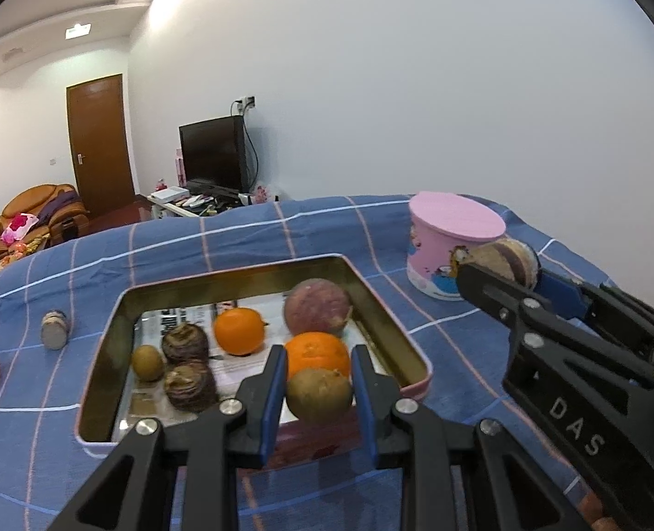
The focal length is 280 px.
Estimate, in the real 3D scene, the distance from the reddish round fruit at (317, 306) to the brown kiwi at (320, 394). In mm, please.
99
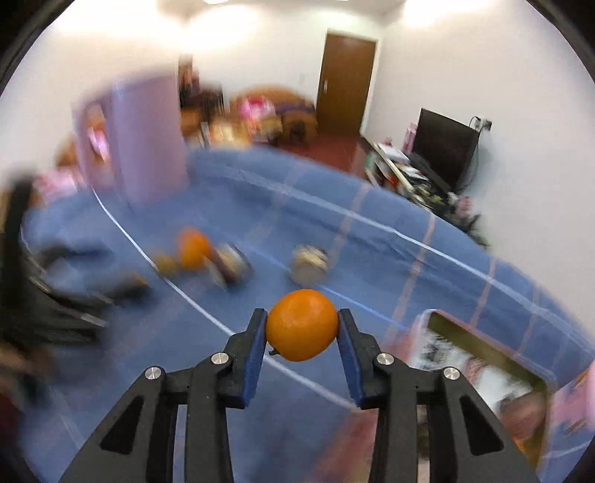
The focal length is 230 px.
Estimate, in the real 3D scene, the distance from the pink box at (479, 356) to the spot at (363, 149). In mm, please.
3888
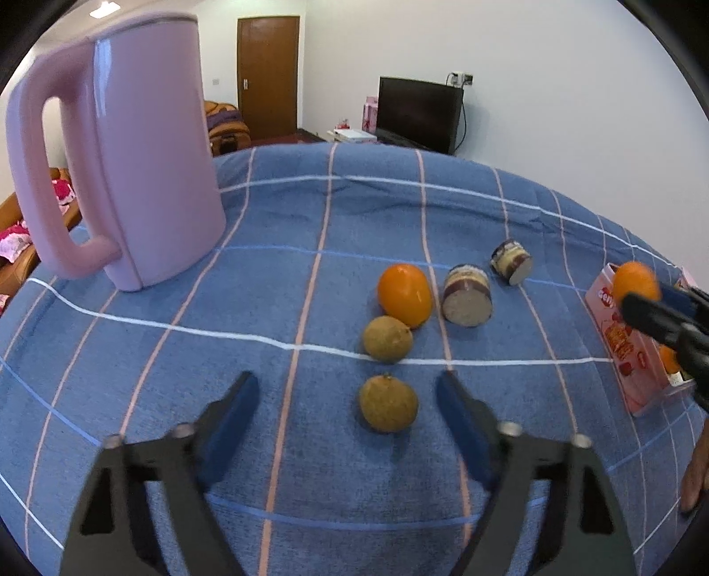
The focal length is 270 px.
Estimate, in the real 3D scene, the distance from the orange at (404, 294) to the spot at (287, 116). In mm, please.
4338
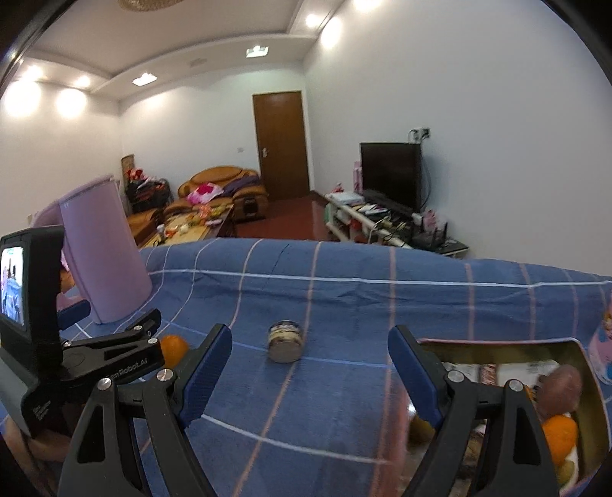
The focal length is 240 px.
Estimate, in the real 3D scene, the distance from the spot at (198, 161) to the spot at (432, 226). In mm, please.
3874
